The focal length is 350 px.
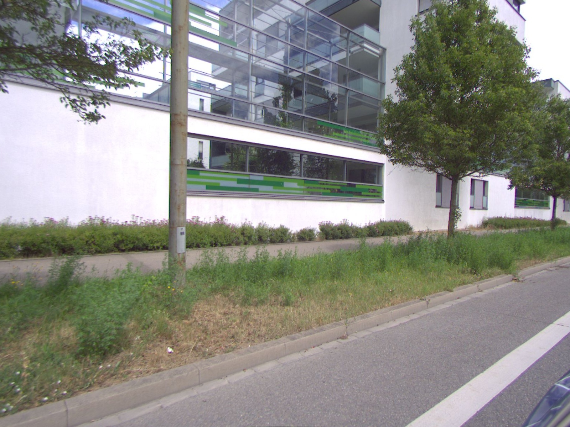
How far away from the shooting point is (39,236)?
332 inches

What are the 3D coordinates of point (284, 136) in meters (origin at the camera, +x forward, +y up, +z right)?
(15.12, 3.21, -0.04)

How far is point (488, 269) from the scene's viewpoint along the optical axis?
27.1ft

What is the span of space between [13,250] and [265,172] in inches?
397

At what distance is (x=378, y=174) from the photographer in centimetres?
2034

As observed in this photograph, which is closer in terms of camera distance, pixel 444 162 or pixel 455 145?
pixel 444 162

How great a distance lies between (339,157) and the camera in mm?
17519

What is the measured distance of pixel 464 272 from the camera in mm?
7949

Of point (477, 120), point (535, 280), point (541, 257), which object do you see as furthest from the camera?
point (541, 257)

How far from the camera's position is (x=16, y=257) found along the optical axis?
8201 millimetres

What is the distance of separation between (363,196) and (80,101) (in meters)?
16.3

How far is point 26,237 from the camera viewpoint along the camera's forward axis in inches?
327

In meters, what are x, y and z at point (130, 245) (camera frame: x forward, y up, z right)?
(9.80, -0.85, -4.31)

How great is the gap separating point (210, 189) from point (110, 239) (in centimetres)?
437

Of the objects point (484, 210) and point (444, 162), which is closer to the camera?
point (444, 162)

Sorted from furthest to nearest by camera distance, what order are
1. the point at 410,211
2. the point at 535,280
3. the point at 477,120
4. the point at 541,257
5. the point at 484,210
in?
the point at 484,210
the point at 410,211
the point at 541,257
the point at 477,120
the point at 535,280

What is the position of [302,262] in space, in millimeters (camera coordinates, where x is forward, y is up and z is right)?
(8376, -1114, 408)

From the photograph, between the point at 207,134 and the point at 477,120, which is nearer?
the point at 477,120

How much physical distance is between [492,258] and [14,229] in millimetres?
11776

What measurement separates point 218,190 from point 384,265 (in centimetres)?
738

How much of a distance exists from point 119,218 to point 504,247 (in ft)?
36.4

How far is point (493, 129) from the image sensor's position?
10.1m

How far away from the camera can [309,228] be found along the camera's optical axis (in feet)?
47.4
